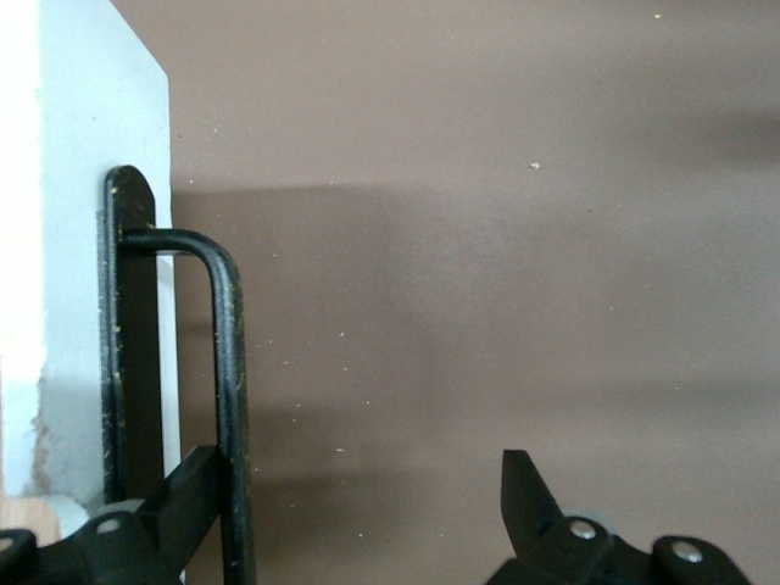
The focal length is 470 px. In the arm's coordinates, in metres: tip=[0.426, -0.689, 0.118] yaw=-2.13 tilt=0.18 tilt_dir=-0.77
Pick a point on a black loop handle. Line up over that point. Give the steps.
Black loop handle: pixel (226, 390)
Going straight down, the gripper lands at: (370, 417)
Error right in the image ~ -0.040 m
Error up in the image ~ 0.033 m
Image right, in the arm's axes = (cos(yaw), sin(yaw)) = (cos(-2.13), sin(-2.13)) = (-0.531, -0.848)
Image up, in the arm's axes = (-sin(yaw), cos(yaw)) = (0.848, -0.531)
Move = error right * image right + error up * image up = -0.040 * (-0.531, -0.848) + 0.033 * (0.848, -0.531) = (0.049, 0.016) m
Target = tip + move = (0.426, -0.689) + (0.049, 0.016) = (0.475, -0.673) m
Distance to move = sqrt(0.049**2 + 0.016**2) = 0.052 m
Lined up before the move (within 0.02 m)? 0.052 >= 0.02, so no
